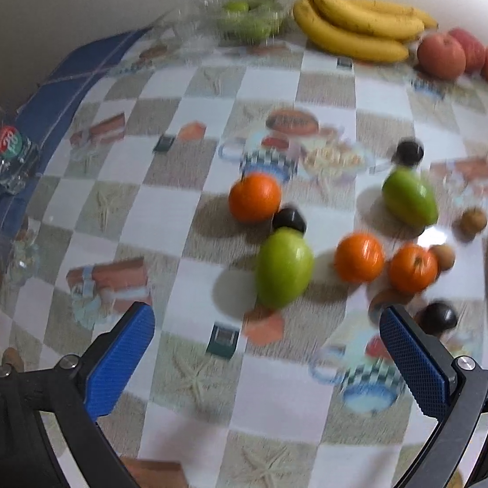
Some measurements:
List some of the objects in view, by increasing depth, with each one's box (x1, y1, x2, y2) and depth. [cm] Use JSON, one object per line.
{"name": "green mango", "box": [255, 227, 314, 309], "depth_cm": 17.0}
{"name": "small brown longan", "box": [430, 244, 456, 272], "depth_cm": 17.5}
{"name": "small brown longan", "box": [459, 207, 488, 237], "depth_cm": 18.5}
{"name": "green mango", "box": [382, 167, 438, 228], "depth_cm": 18.8}
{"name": "red peach", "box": [417, 33, 466, 81], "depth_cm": 25.2}

